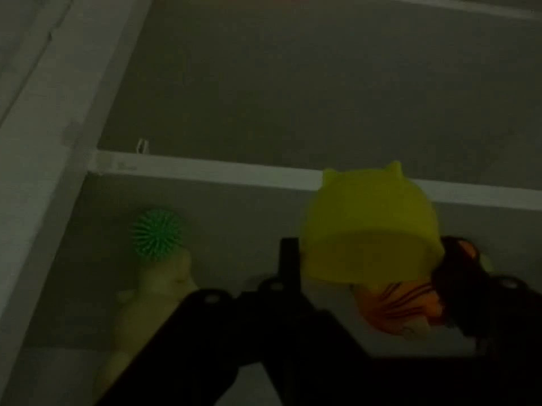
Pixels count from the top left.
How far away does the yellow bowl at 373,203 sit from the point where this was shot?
14.9 centimeters
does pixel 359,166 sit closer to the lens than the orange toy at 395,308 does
no
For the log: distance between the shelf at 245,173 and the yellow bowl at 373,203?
16.1 centimeters
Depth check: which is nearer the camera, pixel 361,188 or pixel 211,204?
pixel 361,188
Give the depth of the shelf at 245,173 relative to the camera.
29.9 centimeters
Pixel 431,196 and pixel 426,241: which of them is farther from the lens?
pixel 431,196
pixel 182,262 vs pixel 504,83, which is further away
pixel 504,83
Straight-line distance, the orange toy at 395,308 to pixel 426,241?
19.7 centimeters
